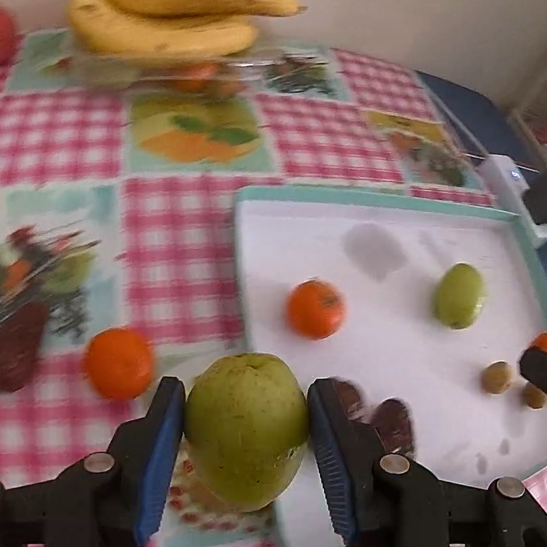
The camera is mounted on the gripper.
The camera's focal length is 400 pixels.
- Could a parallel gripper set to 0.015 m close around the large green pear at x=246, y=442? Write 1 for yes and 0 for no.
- 0
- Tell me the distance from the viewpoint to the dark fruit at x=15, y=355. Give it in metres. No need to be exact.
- The depth is 0.18 m.
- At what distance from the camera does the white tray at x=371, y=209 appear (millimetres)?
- Close to 290 mm.
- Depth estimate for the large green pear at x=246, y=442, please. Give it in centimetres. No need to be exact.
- Its depth is about 10 cm.
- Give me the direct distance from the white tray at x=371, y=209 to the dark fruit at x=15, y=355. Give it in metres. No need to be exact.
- Straight line: 0.26 m.
